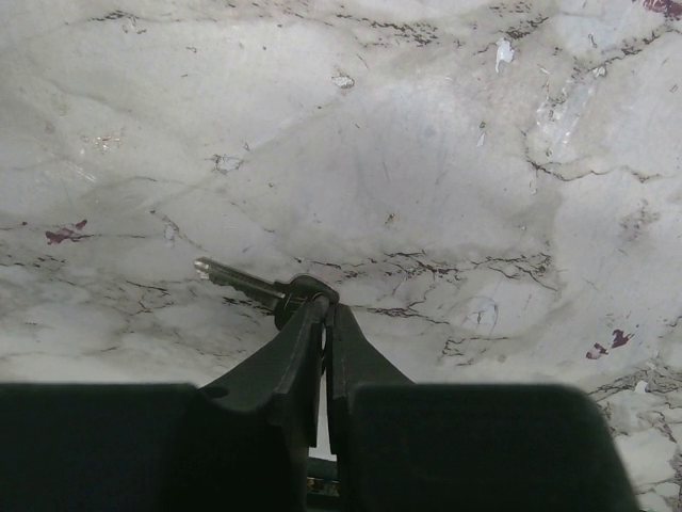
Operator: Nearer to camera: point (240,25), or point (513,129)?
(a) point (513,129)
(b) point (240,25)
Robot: (b)
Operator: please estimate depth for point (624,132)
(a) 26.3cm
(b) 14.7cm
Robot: (b)
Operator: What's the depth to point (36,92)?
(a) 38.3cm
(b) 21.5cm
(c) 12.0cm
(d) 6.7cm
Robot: (c)
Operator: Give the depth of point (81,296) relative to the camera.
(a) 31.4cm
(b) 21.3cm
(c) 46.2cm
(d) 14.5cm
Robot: (d)
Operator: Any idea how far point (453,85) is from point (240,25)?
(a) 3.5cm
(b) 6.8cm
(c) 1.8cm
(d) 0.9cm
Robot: (b)
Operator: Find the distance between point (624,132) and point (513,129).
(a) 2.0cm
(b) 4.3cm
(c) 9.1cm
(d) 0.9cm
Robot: (b)
